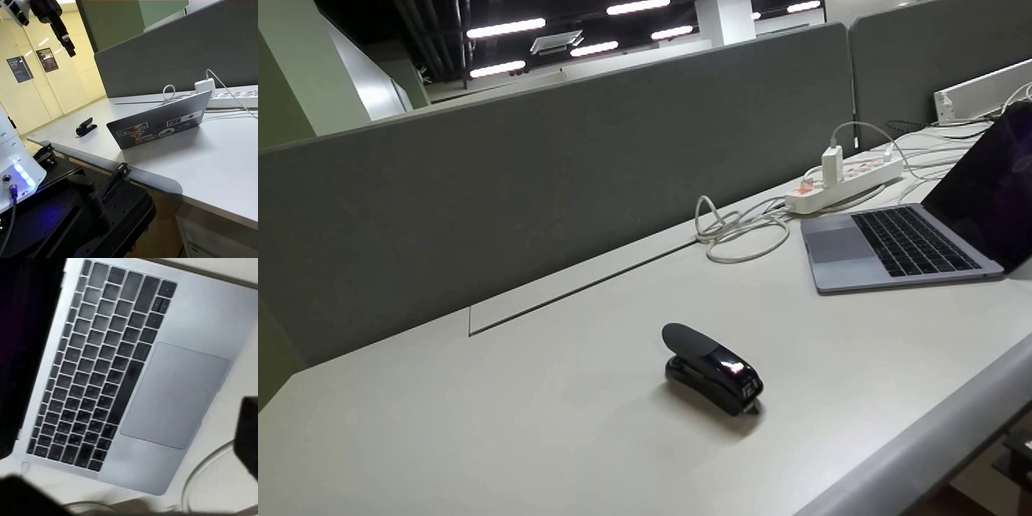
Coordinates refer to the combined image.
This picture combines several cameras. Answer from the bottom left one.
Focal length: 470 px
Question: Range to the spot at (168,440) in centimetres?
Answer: 64.1

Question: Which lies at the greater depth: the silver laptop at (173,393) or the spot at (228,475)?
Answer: spot at (228,475)

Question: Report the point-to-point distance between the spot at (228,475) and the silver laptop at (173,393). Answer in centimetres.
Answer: 16.3

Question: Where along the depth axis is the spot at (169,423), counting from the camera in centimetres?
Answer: 62.6

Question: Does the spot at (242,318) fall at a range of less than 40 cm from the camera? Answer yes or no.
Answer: No.

